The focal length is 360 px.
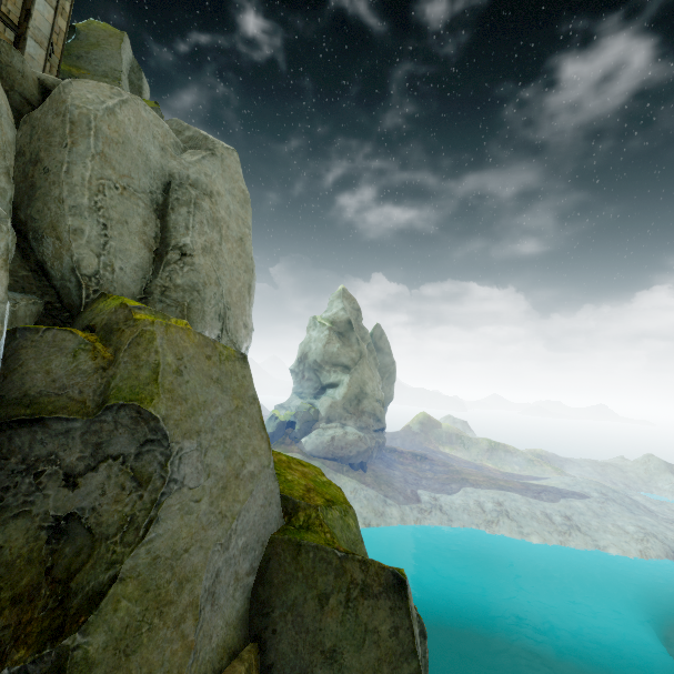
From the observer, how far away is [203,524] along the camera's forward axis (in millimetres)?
6815

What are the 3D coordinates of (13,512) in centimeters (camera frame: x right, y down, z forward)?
(-538, 292, 587)

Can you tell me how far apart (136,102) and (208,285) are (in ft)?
18.6

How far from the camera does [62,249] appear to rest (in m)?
8.93

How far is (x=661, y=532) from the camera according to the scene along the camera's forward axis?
40602 millimetres

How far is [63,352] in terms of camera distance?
6.84 m

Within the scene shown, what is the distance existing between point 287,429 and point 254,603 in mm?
45268

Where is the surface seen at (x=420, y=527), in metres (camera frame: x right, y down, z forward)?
(9.54, 21.95, 40.71)

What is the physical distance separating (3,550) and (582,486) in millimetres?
62897

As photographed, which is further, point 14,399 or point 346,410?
point 346,410

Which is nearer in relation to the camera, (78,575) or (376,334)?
(78,575)

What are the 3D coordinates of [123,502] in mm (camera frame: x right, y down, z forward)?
(-3779, 2935, 6258)

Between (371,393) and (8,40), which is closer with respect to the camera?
(8,40)

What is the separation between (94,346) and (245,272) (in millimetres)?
8555

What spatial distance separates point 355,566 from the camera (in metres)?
8.27

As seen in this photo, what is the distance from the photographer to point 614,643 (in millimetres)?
27280

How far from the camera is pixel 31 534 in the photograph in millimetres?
5812

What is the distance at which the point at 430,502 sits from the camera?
44605 millimetres

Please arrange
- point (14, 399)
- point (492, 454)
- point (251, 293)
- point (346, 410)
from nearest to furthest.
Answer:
1. point (14, 399)
2. point (251, 293)
3. point (346, 410)
4. point (492, 454)

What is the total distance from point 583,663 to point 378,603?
1267 inches

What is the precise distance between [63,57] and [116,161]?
35.9 feet

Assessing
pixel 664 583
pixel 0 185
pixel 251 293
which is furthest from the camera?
pixel 664 583

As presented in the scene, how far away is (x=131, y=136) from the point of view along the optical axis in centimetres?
1031
